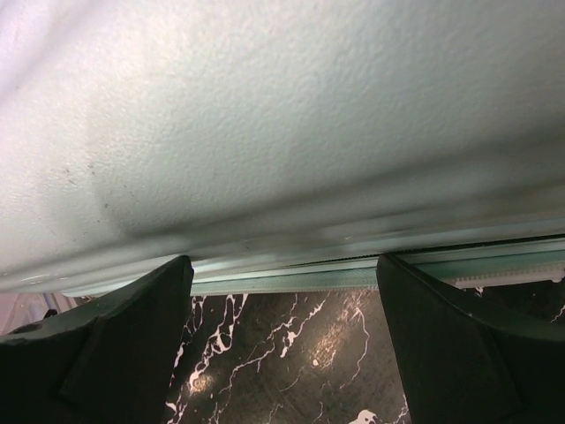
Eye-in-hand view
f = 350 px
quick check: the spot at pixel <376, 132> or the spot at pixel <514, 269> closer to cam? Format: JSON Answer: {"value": "spot at pixel <376, 132>"}
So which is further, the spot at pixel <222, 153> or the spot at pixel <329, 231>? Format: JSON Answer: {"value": "spot at pixel <329, 231>"}
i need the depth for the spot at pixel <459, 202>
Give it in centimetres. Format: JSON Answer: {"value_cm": 9.8}
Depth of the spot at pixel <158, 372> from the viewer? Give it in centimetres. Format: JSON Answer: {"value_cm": 11.1}
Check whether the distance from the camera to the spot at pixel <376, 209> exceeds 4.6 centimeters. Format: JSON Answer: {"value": true}
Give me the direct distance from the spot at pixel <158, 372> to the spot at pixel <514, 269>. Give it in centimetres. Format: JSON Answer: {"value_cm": 12.6}
